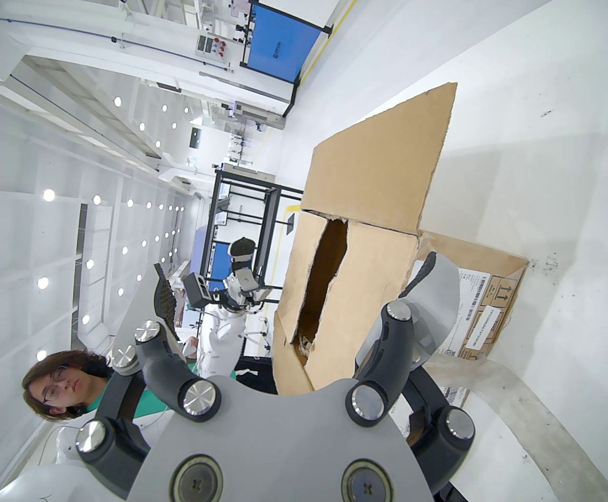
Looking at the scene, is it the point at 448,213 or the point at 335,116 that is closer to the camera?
the point at 448,213

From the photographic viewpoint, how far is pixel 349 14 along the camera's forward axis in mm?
2531

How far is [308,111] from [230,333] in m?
3.775

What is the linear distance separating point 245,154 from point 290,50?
253.8cm

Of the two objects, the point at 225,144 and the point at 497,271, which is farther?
the point at 225,144

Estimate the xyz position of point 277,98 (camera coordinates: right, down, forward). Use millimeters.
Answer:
(-245, -2583, 4164)

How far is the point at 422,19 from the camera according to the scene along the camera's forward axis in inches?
55.18

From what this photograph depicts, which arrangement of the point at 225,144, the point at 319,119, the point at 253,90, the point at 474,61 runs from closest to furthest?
the point at 474,61, the point at 319,119, the point at 253,90, the point at 225,144

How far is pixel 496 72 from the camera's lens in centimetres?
27.4

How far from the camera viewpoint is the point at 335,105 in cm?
263.1

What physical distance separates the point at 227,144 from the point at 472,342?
20.588 ft

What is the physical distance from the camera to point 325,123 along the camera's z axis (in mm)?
2853

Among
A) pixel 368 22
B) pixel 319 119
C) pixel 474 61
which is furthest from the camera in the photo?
pixel 319 119

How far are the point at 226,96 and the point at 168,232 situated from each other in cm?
399.0

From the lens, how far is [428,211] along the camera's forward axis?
0.360 meters

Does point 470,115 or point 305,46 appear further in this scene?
point 305,46

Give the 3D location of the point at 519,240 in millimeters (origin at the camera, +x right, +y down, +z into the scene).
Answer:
(255, 2, 233)

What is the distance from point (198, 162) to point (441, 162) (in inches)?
244.66

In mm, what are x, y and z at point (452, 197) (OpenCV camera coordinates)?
(238, -61, 322)

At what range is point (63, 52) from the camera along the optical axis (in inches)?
118.92

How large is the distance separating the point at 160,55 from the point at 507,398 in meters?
5.013

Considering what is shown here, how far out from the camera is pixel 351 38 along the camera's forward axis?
243.2cm

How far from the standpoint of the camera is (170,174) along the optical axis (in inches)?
235.81
